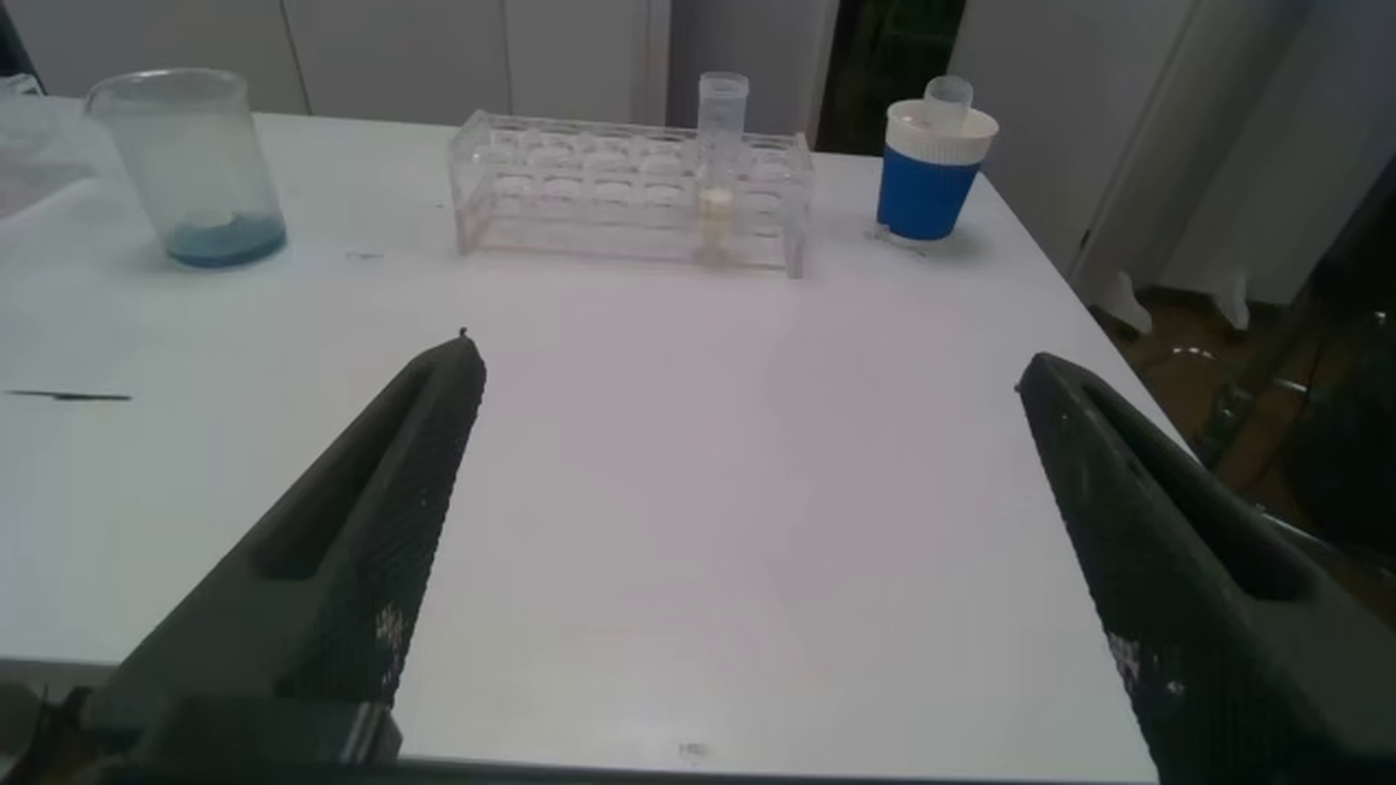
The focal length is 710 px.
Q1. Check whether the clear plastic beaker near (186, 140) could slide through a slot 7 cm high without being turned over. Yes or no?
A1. No

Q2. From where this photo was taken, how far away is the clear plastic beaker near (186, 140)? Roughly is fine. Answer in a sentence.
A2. The z-distance from the camera to the clear plastic beaker near (186, 140) is 40 cm.

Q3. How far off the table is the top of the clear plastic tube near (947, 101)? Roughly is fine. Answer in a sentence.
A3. Measured up from the table, the highest point of the clear plastic tube near (947, 101) is at 11 cm.

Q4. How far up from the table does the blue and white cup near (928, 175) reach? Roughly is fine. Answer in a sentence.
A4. As it sits, the blue and white cup near (928, 175) is 9 cm tall.

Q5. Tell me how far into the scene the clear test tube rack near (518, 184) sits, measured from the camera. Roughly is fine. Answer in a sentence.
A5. Along the camera's viewing axis, the clear test tube rack near (518, 184) is 50 cm out.

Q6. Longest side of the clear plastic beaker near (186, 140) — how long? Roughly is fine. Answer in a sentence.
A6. The maximum extent of the clear plastic beaker near (186, 140) is roughly 12 cm.

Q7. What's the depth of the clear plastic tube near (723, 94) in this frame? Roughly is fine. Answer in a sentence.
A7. The distance from the camera to the clear plastic tube near (723, 94) comes out to 44 cm.

